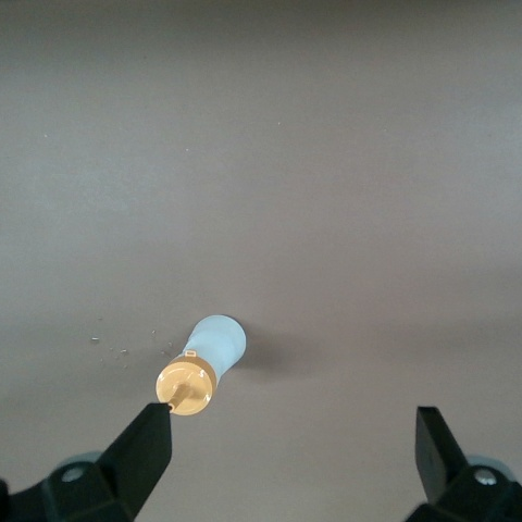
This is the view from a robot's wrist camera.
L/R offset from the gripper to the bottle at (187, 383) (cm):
left: 11.3
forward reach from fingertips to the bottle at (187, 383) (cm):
21.6
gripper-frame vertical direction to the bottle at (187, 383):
down
